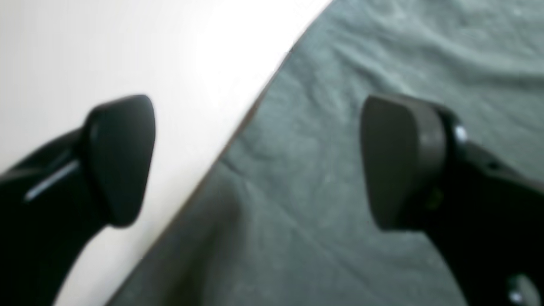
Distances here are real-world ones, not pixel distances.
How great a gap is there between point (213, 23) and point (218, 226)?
10.6cm

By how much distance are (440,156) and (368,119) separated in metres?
0.026

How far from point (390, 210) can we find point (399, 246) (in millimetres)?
137

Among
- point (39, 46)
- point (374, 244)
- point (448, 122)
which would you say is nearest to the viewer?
point (448, 122)

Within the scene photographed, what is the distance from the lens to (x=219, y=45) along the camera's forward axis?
16.5cm

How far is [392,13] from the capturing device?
201 mm

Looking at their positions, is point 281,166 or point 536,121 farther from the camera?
point 536,121

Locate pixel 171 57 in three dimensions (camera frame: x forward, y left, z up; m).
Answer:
(0.157, 0.050, 0.048)

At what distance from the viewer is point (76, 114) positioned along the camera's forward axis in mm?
142

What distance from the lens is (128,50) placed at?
0.150 meters

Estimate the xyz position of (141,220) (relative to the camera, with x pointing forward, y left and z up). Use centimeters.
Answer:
(15.2, 6.2, -3.2)

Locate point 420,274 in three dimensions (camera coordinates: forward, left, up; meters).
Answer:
(0.205, -0.092, -0.075)

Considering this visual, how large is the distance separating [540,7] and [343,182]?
21.7 cm

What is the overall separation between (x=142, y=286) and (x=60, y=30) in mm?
125

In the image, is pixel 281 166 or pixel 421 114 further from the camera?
pixel 281 166

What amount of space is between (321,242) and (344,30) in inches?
4.91

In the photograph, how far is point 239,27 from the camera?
0.553 ft

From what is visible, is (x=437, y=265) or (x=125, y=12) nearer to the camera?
(x=125, y=12)

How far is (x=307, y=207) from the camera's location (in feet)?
0.595

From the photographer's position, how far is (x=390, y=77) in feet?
0.657

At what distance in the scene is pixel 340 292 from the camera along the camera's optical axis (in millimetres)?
188

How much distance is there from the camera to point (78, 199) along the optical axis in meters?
0.069

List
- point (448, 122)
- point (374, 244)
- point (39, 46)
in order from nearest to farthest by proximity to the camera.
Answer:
point (448, 122)
point (39, 46)
point (374, 244)
